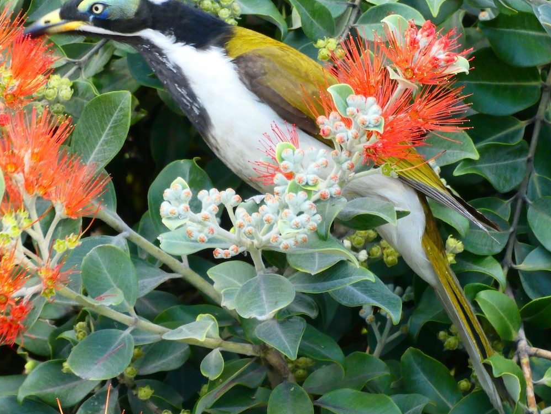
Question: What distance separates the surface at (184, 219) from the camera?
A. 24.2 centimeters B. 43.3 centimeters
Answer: B

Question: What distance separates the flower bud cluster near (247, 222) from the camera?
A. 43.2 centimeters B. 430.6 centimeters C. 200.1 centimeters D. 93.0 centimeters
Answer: A

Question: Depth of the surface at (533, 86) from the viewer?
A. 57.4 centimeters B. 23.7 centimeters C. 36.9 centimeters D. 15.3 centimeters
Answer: A

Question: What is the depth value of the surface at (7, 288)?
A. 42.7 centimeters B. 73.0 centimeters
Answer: A

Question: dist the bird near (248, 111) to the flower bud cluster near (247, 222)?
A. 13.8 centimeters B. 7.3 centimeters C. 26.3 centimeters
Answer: A

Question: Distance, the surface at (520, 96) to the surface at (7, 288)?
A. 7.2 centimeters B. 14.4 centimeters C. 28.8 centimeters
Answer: C

